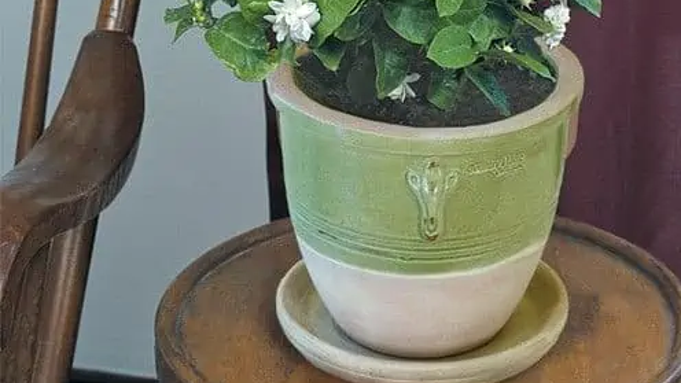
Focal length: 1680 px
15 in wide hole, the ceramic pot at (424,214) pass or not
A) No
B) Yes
B)
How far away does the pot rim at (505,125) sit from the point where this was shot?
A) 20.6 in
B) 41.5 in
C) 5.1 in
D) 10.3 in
B)
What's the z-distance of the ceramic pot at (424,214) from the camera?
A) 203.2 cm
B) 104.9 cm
B)
